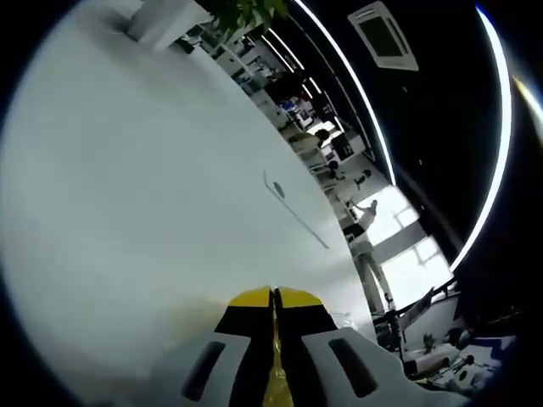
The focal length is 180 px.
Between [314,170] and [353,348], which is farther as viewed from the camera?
[314,170]

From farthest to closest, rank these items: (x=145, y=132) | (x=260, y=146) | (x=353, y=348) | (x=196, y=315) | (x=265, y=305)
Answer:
(x=260, y=146)
(x=145, y=132)
(x=196, y=315)
(x=265, y=305)
(x=353, y=348)

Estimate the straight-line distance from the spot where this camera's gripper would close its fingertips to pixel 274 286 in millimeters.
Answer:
87

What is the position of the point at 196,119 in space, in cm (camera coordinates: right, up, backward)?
(-12.1, 13.1, -23.6)

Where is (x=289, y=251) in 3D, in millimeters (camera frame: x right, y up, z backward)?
(24, -76, -280)

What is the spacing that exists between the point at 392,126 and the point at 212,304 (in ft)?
15.413

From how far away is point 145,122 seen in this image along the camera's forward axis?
0.455 ft

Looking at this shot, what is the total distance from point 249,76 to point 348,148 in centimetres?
241.2

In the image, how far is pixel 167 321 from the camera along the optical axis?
7.9 centimetres

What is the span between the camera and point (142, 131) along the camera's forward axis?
131 mm

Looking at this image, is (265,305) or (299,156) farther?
(299,156)

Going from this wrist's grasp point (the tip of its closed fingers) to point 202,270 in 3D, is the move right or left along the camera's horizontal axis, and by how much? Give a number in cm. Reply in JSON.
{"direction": "left", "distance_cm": 5.5}

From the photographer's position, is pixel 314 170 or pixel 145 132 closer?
pixel 145 132

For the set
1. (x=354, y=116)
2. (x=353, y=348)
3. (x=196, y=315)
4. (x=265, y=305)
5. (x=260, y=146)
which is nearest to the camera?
(x=353, y=348)

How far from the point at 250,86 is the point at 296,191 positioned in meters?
2.628

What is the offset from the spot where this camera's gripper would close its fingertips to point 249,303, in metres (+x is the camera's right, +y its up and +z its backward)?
(-0.010, 0.000, 0.044)

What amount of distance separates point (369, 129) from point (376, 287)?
4944mm

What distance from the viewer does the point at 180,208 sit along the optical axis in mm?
141

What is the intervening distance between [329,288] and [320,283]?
0.051 m

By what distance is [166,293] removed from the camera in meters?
0.091

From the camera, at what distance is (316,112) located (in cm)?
304.3

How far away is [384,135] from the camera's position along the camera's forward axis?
12.434ft

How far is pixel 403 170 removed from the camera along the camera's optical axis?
4082mm

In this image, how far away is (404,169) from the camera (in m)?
4.031

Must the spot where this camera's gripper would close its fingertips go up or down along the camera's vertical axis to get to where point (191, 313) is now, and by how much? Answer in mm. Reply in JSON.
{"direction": "down", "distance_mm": 25}

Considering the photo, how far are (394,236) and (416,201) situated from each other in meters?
1.260

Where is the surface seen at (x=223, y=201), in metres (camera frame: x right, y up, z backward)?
(-0.059, 0.003, -0.202)
